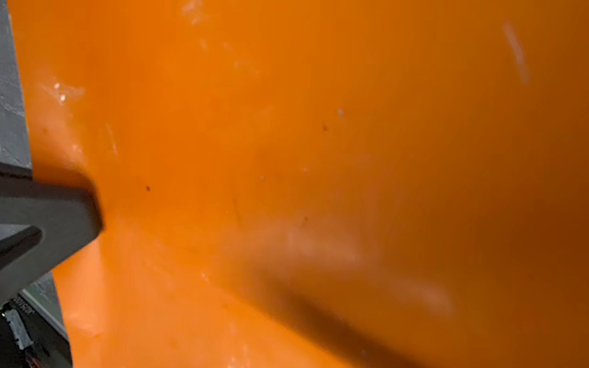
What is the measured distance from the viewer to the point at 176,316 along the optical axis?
0.145 m

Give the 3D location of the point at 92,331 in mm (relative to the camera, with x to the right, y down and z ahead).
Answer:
(-72, 48, 167)

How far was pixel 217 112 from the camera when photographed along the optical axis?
0.342 ft

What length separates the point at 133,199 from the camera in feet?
0.444

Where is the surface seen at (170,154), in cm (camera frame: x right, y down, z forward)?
(-3.2, -0.7, 12.1)

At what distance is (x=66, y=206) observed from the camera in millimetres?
132

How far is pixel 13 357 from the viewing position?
40.0 cm

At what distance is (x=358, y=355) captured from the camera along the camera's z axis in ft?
0.382

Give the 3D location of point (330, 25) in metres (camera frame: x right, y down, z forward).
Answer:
(0.006, -0.026, 0.081)

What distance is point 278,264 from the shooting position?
0.117 meters

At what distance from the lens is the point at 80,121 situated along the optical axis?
13.5 centimetres

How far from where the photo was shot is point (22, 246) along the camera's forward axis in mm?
138
